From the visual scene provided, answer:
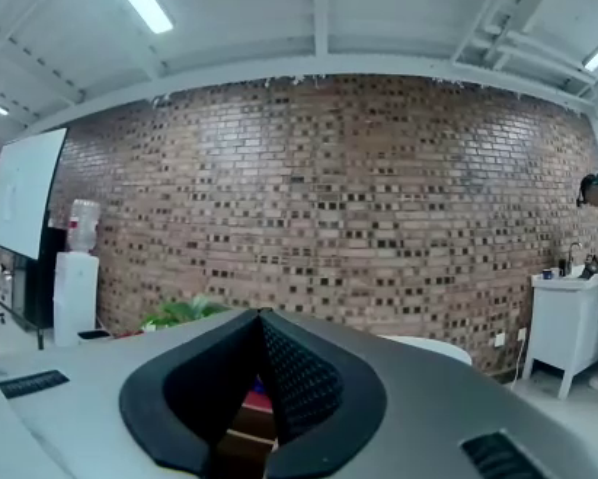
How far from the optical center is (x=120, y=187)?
183.3cm

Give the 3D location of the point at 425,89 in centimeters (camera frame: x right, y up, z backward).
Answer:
(134.4, 141.6, -180.0)

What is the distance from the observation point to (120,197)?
182.5cm

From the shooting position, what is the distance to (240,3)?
51.91 inches

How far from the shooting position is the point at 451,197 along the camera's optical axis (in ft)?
5.673

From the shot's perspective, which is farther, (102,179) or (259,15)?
(102,179)

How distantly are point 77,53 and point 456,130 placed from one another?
457.2 centimetres

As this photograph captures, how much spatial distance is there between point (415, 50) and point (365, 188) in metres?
2.023

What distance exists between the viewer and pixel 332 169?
1753mm

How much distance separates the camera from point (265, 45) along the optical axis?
1.912m

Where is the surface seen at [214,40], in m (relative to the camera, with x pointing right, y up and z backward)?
(-0.878, 2.231, -1.722)

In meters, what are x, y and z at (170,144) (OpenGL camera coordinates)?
(-1.286, 0.935, -1.838)

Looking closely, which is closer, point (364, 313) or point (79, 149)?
point (364, 313)

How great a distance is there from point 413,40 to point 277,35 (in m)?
1.595

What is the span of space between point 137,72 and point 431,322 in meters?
4.361

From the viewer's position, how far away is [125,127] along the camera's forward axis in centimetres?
188.6

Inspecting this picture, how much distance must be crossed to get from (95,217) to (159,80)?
183.4cm

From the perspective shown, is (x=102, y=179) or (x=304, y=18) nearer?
(x=304, y=18)

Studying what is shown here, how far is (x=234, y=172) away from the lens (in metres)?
1.785

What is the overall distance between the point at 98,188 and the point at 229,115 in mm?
1781

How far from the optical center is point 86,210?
1.554m
